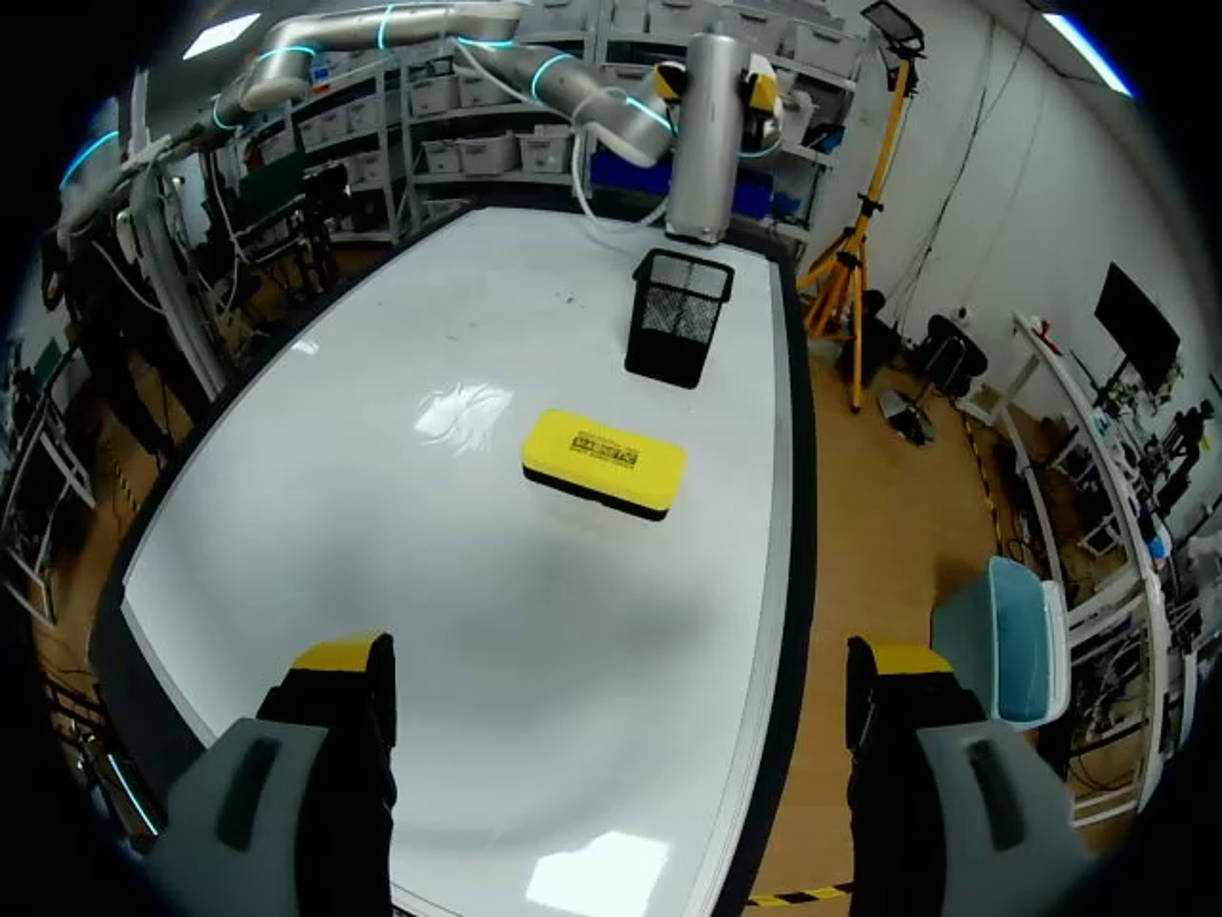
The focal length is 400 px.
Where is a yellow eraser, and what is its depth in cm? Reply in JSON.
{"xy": [621, 469], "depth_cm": 27.1}
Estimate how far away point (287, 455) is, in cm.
27.4
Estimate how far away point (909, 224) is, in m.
1.571
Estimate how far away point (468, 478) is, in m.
0.283
